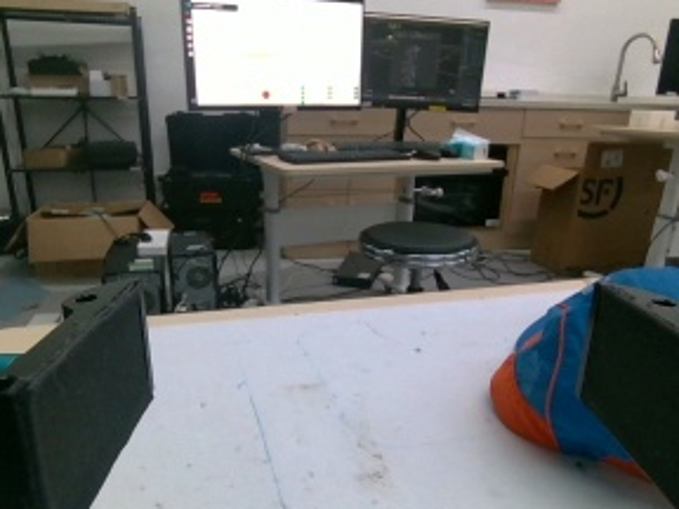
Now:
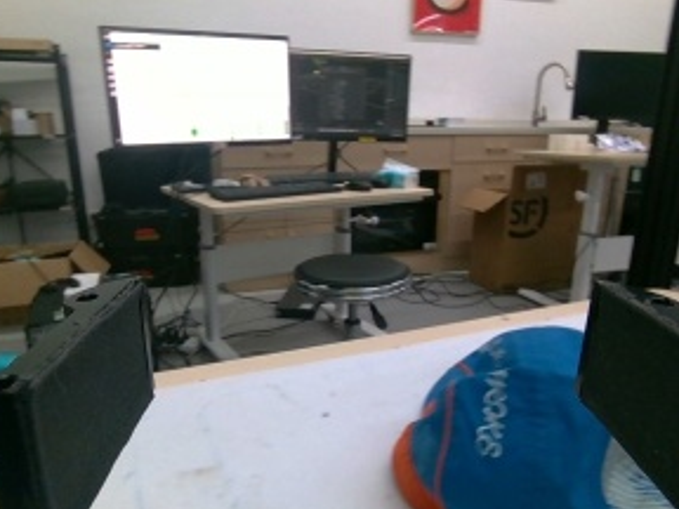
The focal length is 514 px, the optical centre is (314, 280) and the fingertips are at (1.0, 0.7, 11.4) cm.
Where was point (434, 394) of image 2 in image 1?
[538, 328]
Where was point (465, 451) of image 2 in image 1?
[578, 371]
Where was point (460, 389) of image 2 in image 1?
[573, 316]
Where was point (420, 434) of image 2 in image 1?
[527, 360]
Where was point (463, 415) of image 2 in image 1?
[576, 339]
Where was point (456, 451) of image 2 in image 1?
[568, 372]
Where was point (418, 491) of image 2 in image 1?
[522, 412]
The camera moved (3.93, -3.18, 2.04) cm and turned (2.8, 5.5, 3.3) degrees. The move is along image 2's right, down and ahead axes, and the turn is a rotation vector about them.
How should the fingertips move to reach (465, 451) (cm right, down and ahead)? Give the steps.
Same point in image 1: (578, 371)
Lens distortion: small
Without the rotation = (578, 371) rotated by (-2.8, -5.5, -3.3) degrees = (526, 379)
Parallax in y = 379 − 451 = -72 px
Pixels from centre = 379 − 280 = 99 px
Depth = (focal length × move down − pixels from centre × move ahead) / parallax = (514 × (-3.18) − 99 × 2.04) / (-72) = (-1634.52 − 201.96) / (-72) = -1836.48 / (-72) = 25.5 cm
Right of the camera = (x − centre x) × depth / focal length = (465 − 314) × 25.5 / 514 = 7.5 cm
Down from the camera = (y − centre y) × depth / focal length = (451 − 280) × 25.5 / 514 = 8.5 cm
From the fingertips = (right, down, depth) − fingertips = (7.5, 8.5, 25.5) − (1.0, 0.7, 11.4) = (6.5, 7.8, 14.1) cm
Would closing now pinch that exact spot? no
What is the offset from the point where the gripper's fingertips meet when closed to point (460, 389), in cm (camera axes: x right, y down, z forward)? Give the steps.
Same point in image 1: (573, 316)
Lens distortion: small
Without the rotation = (573, 316) rotated by (-2.8, -5.5, -3.3) degrees = (517, 326)
Parallax in y = 326 − 389 = -63 px
Pixels from centre = 326 − 280 = 46 px
Depth = (focal length × move down − pixels from centre × move ahead) / parallax = (514 × (-3.18) − 46 × 2.04) / (-63) = (-1634.52 − 93.84) / (-63) = -1728.36 / (-63) = 27.4 cm
Right of the camera = (x − centre x) × depth / focal length = (460 − 314) × 27.4 / 514 = 7.8 cm
Down from the camera = (y − centre y) × depth / focal length = (389 − 280) × 27.4 / 514 = 5.8 cm
From the fingertips = (right, down, depth) − fingertips = (7.8, 5.8, 27.4) − (1.0, 0.7, 11.4) = (6.8, 5.1, 16.0) cm
Would closing now pinch that exact spot? no
